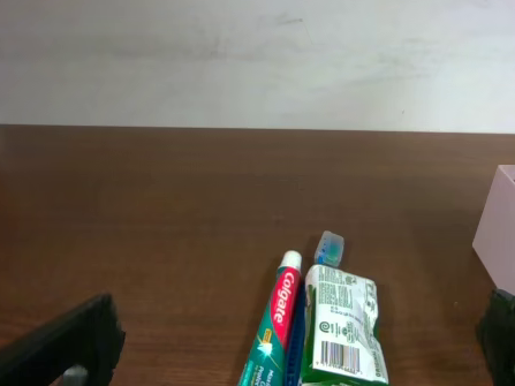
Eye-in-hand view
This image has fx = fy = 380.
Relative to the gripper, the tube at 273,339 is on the left.
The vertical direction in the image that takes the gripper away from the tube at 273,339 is up.
